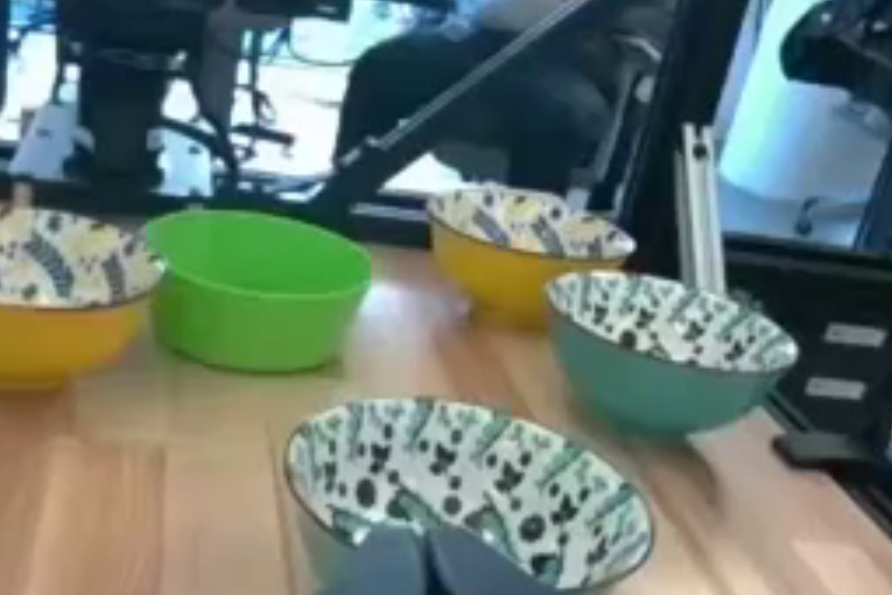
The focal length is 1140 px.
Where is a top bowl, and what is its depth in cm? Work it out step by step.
Position in the image: (669, 376)
Edges: (557, 353), (795, 353)
Span in pixels = 795 − 557 = 238 px
True span ≈ 11.2 cm
Depth = focal length × true span / span in pixels = 1140 × 11.2 / 238 = 53.6 cm
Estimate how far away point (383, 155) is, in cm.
73.4
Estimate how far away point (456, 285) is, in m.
0.710
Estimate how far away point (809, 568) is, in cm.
46.5
